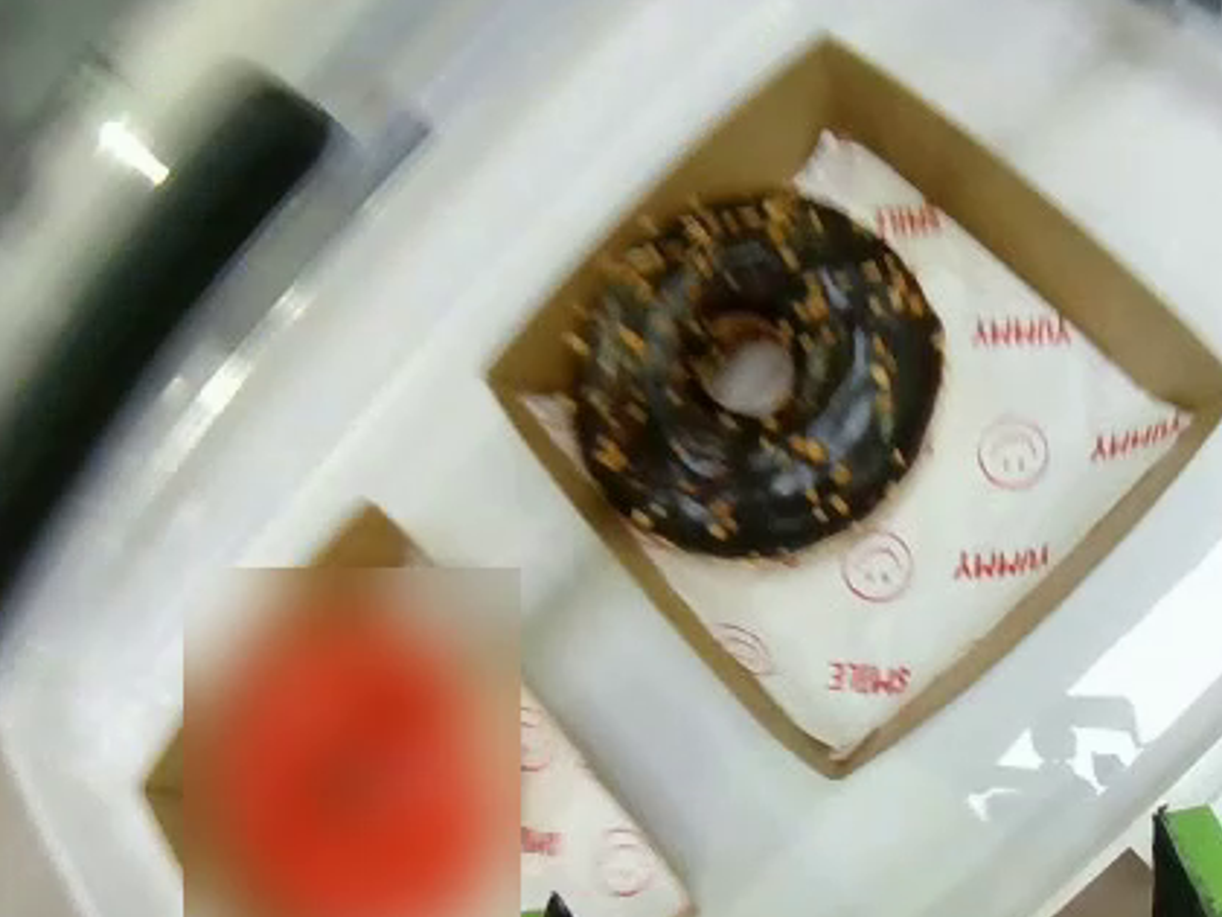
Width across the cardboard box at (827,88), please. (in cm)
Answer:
14.0 cm
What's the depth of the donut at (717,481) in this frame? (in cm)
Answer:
24.8 cm
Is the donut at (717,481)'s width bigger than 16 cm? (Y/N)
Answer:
N
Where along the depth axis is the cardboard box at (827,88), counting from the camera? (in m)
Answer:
0.271 m
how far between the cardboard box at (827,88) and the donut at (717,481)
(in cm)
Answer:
11.5 cm
